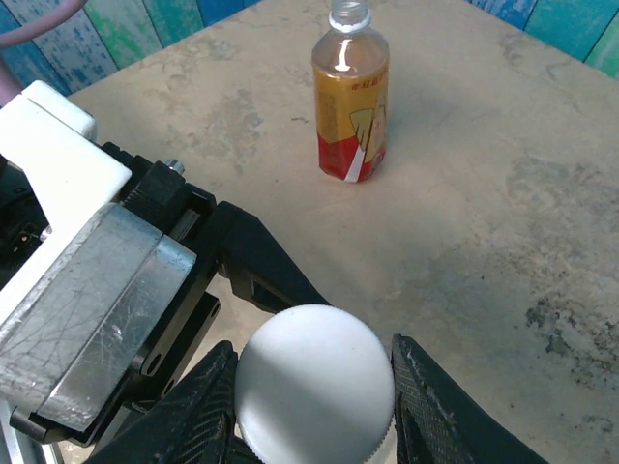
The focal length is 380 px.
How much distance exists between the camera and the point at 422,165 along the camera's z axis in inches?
16.56

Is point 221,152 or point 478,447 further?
point 221,152

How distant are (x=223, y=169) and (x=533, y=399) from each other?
37.3 cm

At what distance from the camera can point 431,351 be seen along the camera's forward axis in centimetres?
32.3

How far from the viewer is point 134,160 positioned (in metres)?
0.10

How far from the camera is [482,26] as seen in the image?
1.746 feet

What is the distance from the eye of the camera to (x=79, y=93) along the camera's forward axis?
20.85 inches

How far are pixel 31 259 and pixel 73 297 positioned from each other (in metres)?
0.01

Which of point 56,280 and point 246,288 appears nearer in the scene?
point 56,280

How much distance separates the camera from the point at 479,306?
1.110 ft

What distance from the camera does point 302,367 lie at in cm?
8.8

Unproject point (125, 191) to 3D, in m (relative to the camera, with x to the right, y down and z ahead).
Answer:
(-0.045, -0.009, 0.092)

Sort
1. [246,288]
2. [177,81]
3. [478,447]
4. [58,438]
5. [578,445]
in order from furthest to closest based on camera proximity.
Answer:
[177,81], [578,445], [246,288], [58,438], [478,447]

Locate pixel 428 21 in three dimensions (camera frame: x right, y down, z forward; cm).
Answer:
(17.4, -30.4, 54.8)

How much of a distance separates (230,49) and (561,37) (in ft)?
1.50

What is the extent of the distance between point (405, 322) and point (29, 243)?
28.3 centimetres

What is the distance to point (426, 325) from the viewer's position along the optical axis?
33.4 cm

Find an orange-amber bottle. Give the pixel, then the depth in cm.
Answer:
[350,97], 31.2 cm
